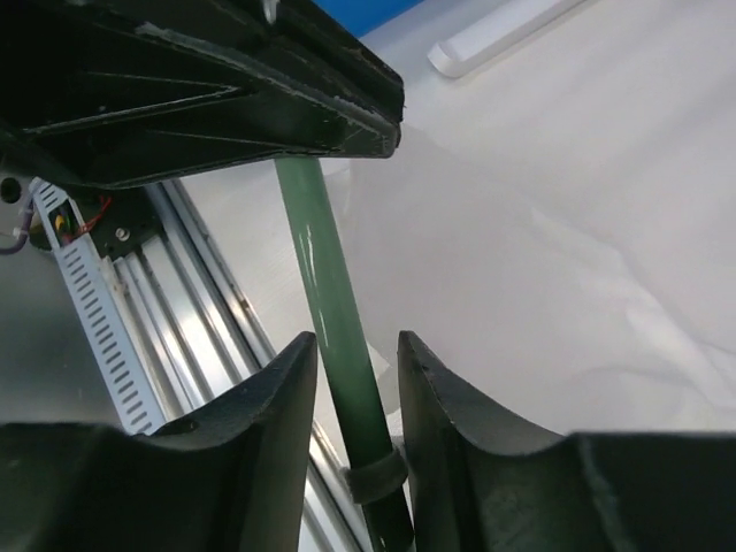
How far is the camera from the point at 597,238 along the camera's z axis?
35.5 cm

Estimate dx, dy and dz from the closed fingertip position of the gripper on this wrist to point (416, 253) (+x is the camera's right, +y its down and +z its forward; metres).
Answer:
(0.045, -0.043, 0.237)

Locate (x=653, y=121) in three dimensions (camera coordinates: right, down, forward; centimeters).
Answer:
(23.7, -13.1, 36.9)

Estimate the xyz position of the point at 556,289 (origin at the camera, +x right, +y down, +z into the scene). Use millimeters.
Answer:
(148, 7, 352)

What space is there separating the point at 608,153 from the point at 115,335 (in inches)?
18.66

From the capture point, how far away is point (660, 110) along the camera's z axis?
14.57 inches

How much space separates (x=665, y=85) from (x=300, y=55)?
1.333ft

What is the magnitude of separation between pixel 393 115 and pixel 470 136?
322 millimetres

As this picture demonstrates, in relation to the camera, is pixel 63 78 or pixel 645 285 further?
pixel 645 285

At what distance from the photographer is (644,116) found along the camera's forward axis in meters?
0.372

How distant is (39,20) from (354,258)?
0.324m

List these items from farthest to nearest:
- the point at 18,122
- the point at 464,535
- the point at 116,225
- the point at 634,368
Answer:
the point at 116,225
the point at 634,368
the point at 18,122
the point at 464,535

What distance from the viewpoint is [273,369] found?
0.350 ft

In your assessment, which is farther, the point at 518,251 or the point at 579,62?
the point at 579,62

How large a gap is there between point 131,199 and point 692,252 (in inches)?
19.87

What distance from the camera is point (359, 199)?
16.21 inches

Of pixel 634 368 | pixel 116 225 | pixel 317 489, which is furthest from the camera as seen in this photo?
pixel 116 225

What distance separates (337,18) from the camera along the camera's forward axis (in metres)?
0.408

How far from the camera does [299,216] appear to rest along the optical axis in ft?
0.375

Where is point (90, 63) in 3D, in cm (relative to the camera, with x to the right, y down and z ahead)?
(-5.5, -4.3, 8.8)

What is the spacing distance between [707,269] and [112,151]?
0.387 meters

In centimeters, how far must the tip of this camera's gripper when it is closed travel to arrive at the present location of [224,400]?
6.5

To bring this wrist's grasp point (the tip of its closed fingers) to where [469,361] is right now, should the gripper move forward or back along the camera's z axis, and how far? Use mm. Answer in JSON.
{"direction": "forward", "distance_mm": 205}

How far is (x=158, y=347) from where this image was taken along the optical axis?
0.417 metres

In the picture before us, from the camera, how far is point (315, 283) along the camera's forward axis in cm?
11.2

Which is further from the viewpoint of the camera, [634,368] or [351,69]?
[634,368]

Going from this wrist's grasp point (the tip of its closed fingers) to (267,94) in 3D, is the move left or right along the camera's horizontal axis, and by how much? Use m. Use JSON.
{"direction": "left", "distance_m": 0.017}
